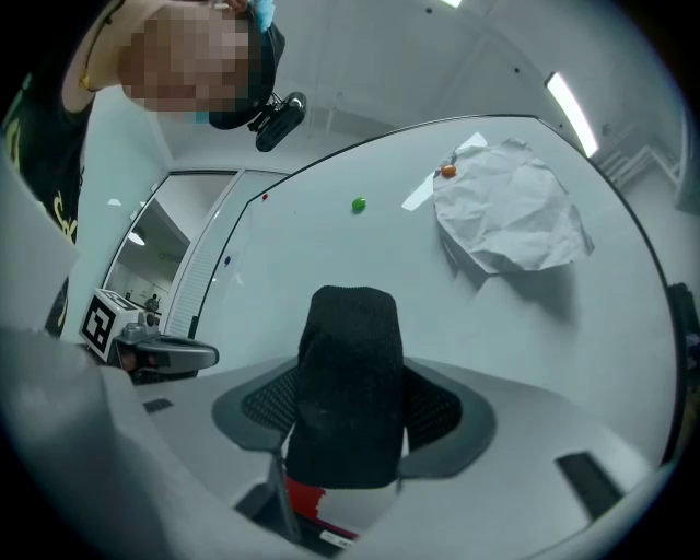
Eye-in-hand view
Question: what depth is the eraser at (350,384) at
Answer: 0.086 m

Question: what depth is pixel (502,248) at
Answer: 0.159 m

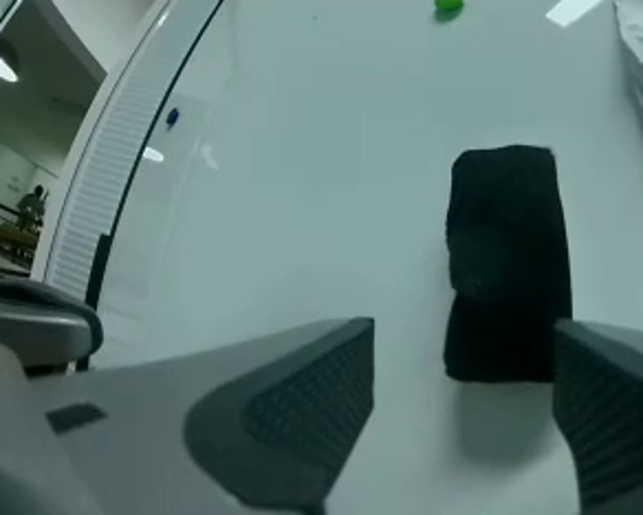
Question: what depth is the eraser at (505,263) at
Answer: 0.125 m

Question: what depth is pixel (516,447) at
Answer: 0.148 m

